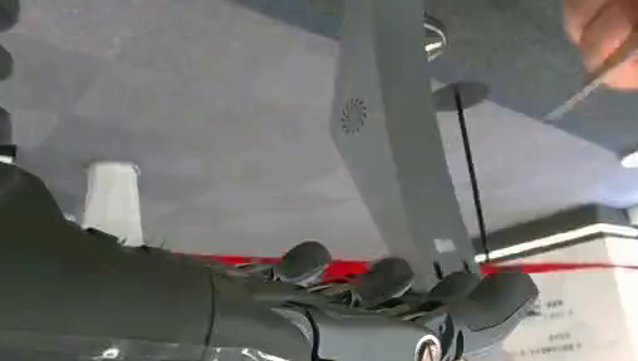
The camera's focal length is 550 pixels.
[request] Distance, the spot at pixel (28, 89) to the spot at pixel (447, 3) (feet)?
[reply] 5.2 feet
[request] Depth estimate for the spot at pixel (28, 89), please. In feet, please.
[reply] 7.0 feet
[request] Please report how much more distance separates the camera from the spot at pixel (559, 303) than from the spot at pixel (108, 100). In feet, please.
[reply] 9.2 feet
